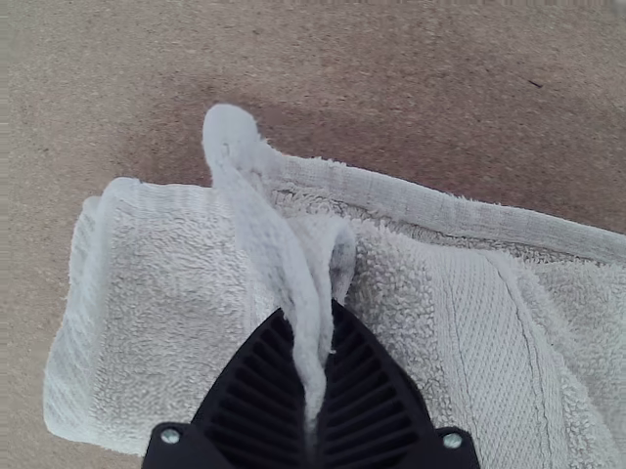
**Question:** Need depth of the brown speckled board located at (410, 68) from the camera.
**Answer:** 0.182m.

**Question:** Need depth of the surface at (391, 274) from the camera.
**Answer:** 0.160m.

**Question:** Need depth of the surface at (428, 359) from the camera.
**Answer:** 0.158m.

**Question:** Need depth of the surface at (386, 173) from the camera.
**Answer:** 0.185m.

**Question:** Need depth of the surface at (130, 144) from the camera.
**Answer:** 0.189m.

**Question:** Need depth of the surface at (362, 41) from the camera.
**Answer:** 0.182m.

